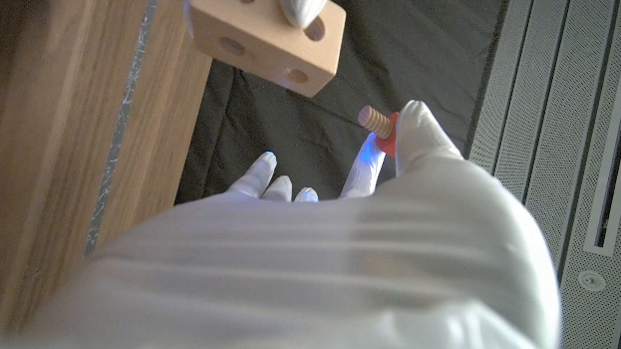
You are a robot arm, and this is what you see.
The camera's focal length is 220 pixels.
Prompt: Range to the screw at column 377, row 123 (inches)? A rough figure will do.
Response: 5 in

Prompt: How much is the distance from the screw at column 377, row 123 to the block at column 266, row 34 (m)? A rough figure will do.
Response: 0.07 m

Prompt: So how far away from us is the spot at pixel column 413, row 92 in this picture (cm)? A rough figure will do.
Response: 68 cm

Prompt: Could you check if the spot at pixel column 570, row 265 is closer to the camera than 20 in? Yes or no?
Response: No

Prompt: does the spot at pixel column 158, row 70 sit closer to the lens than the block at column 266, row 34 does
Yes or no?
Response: No

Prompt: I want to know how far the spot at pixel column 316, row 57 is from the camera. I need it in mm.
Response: 95 mm

